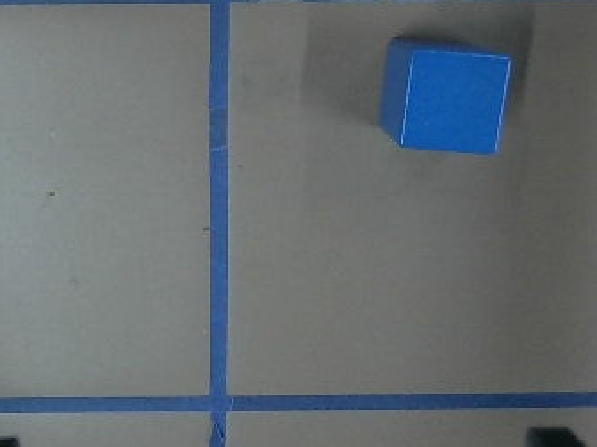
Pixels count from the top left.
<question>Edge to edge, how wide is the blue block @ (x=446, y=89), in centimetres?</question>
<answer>roughly 6.2 centimeters</answer>
